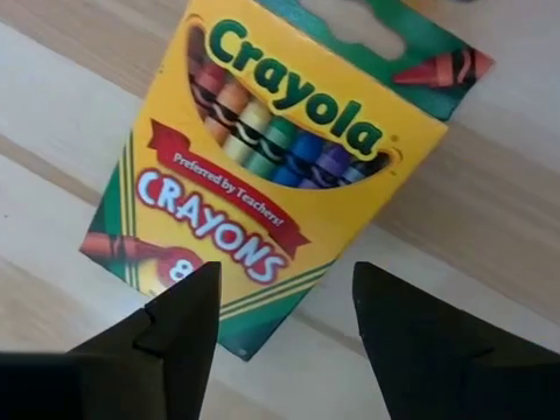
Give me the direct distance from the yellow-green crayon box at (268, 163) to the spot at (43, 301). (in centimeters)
About 11.8 cm.
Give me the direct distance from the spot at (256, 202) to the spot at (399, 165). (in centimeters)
About 3.8 cm.
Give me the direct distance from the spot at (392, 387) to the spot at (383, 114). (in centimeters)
About 6.1 cm.
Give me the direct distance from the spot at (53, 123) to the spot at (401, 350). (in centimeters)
About 12.2 cm.
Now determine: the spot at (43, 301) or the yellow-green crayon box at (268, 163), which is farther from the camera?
The spot at (43, 301).
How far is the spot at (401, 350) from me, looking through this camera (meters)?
0.080 m or so.
